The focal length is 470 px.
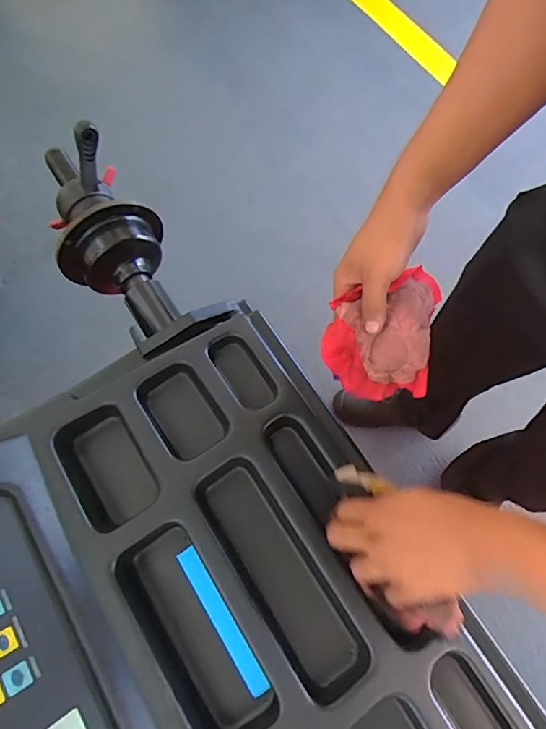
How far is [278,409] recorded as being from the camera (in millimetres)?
517

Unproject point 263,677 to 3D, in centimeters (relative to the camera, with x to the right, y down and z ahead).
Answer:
(-0.9, 28.7, 43.3)

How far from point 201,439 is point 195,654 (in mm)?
217

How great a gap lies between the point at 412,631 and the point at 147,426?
329 mm

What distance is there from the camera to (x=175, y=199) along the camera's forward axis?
2.796ft

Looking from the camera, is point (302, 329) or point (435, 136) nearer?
point (435, 136)

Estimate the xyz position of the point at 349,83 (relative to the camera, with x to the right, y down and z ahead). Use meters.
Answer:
(0.254, -0.937, 1.573)

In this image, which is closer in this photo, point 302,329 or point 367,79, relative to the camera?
point 302,329

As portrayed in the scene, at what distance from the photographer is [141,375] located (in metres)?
0.52

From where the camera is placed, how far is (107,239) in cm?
71.6

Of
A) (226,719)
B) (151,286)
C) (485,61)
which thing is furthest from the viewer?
(151,286)

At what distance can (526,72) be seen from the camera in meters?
0.38

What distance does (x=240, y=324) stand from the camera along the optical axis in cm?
56.8

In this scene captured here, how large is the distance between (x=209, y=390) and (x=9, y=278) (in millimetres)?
1186

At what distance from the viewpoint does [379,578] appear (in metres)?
0.41

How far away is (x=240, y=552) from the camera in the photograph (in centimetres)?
48.7

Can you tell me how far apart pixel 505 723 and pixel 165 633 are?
0.33 metres

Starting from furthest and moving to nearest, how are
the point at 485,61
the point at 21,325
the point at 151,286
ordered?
the point at 21,325 → the point at 151,286 → the point at 485,61

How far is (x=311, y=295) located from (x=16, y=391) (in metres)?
0.90

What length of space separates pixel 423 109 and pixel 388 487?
1.65 meters

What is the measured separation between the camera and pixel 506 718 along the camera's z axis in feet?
1.46

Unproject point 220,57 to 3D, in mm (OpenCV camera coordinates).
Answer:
(-144, -846, 1299)
